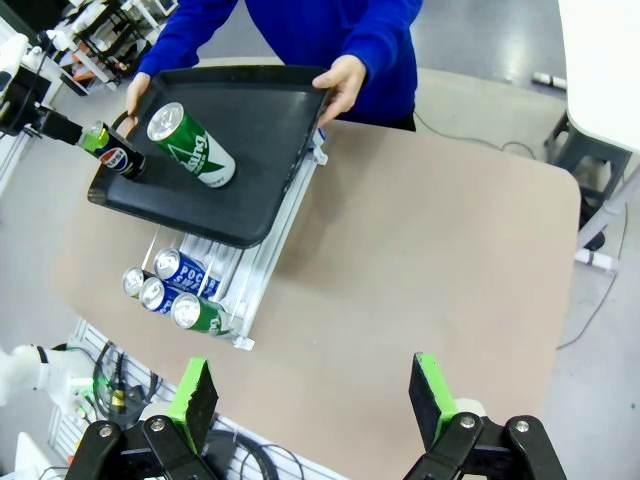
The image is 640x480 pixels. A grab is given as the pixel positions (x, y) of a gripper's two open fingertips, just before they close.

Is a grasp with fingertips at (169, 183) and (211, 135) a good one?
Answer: No

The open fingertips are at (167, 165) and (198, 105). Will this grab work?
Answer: Yes

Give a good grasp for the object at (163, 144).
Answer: [[160, 157], [200, 113]]

